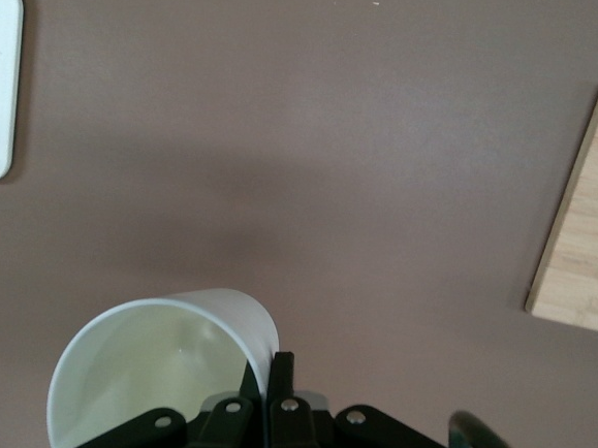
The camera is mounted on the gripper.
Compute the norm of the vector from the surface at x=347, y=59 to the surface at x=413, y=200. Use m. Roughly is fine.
0.16
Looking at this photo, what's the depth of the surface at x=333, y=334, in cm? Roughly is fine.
45
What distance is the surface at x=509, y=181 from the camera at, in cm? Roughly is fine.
40
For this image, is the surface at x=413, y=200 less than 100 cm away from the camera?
yes
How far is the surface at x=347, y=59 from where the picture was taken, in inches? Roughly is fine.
15
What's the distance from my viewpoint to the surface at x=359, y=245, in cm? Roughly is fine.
43
